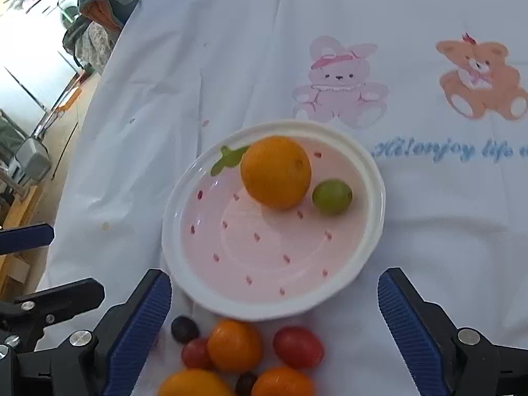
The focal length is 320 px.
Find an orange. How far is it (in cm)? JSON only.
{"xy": [274, 165], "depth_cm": 26.1}
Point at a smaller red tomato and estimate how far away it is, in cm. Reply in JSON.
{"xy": [297, 345], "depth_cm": 19.9}
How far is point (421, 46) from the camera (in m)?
0.330
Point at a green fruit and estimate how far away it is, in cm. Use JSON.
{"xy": [331, 196], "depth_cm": 25.9}
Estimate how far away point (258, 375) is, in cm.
20.7
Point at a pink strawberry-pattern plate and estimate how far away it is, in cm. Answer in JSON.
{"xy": [251, 261], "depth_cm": 27.1}
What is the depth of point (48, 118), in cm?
197.5
